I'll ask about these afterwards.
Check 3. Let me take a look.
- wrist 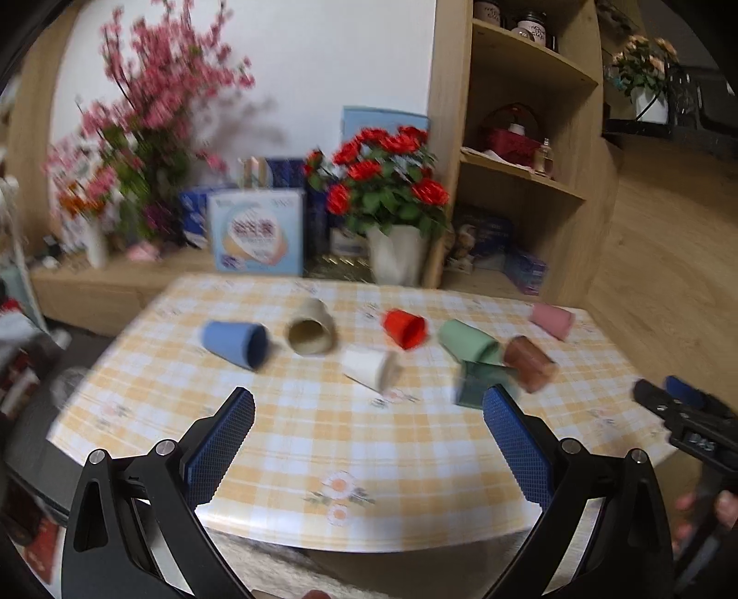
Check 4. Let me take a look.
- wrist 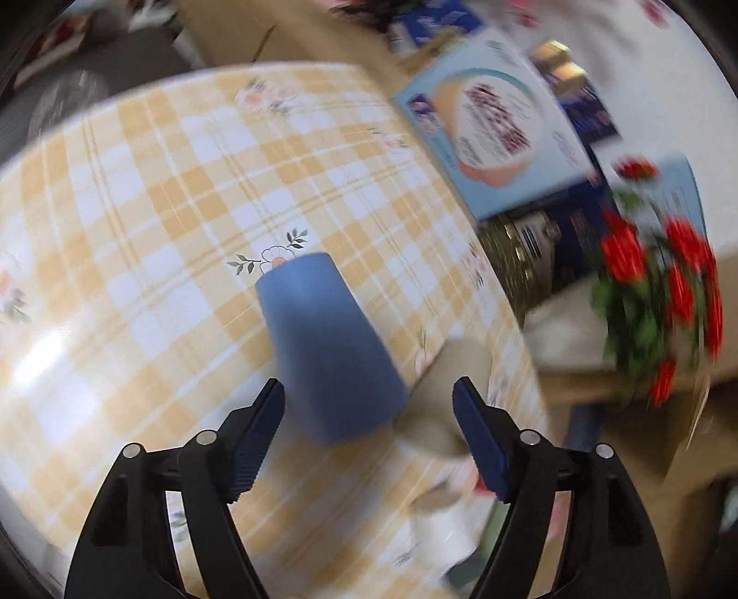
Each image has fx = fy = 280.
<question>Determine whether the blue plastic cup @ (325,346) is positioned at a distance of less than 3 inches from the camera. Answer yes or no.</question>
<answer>no</answer>
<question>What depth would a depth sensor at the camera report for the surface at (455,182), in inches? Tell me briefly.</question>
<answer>It's roughly 17.6 inches from the lens.</answer>
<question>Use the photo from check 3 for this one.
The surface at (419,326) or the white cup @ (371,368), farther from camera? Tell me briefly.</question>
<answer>I'd go with the surface at (419,326).</answer>
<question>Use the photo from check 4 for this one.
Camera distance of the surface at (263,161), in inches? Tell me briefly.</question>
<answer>It's 8.2 inches away.</answer>
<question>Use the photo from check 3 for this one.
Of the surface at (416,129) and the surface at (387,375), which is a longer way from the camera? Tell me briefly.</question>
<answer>The surface at (416,129) is deeper.</answer>
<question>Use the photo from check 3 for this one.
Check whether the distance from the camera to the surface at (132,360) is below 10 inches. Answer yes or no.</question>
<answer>no</answer>
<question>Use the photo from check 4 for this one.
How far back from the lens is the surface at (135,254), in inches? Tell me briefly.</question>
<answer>Roughly 5.5 inches.</answer>
